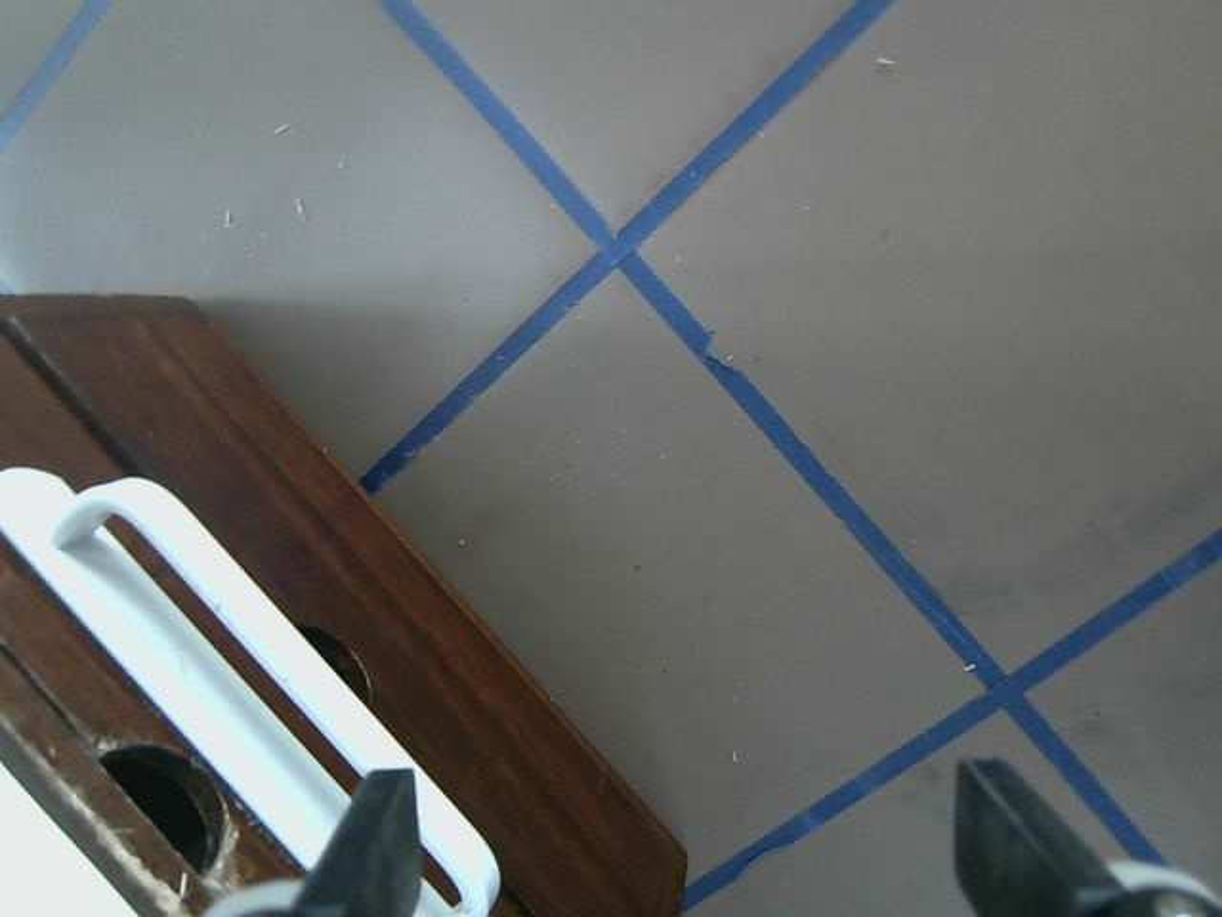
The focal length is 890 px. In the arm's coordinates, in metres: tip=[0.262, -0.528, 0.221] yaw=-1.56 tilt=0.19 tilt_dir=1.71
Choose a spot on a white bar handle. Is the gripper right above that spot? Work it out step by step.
White bar handle: pixel (52, 524)
Where the gripper would land: (747, 531)
Offset right in the image ≈ -0.183 m
Offset up in the image ≈ 0.033 m
Image right, in the arm's axes = (cos(yaw), sin(yaw)) = (cos(-1.56), sin(-1.56)) = (0.011, -1.000)
Image up, in the arm's axes = (-sin(yaw), cos(yaw)) = (1.000, 0.011)
Move = offset right × image right + offset up × image up = -0.183 × (0.011, -1.000) + 0.033 × (1.000, 0.011) = (0.031, 0.183) m
Goal = tip + move = (0.262, -0.528) + (0.031, 0.183) = (0.293, -0.345) m
Distance to move = √(0.031² + 0.183²) = 0.186 m
Lined up (within 0.02 m)? 0.186 ≥ 0.02, so no
